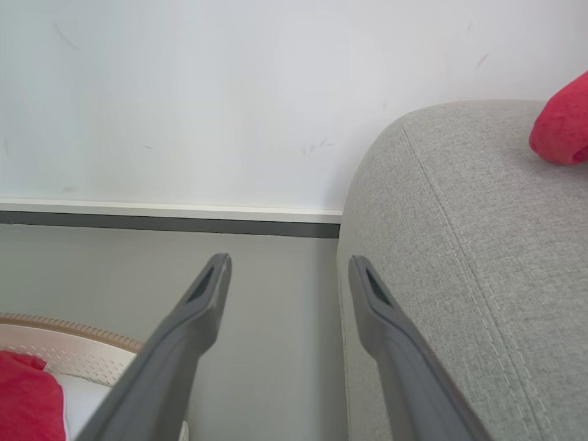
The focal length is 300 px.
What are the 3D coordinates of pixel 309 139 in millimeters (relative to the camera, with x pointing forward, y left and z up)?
(518, -27, 136)

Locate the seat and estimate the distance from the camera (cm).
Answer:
[515,275], 15.2 cm

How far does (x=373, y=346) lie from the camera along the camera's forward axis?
8.1cm

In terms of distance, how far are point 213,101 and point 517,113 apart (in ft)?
1.320

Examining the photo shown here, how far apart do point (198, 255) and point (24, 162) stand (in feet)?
1.236

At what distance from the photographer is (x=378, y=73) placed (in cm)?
44.7

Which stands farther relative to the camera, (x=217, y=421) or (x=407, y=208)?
(x=217, y=421)

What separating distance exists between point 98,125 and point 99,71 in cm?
9.4

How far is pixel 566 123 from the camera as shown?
0.571 feet

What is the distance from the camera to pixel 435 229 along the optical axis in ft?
0.665

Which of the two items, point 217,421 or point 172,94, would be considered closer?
point 217,421

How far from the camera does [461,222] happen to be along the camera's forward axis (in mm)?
193

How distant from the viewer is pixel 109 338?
314 mm

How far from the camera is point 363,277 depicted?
0.092 meters

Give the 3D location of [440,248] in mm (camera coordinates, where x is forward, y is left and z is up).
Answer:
(190, -94, -18)

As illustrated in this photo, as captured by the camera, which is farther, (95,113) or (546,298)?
(95,113)

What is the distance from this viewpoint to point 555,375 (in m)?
0.114

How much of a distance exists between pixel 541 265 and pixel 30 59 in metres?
0.666
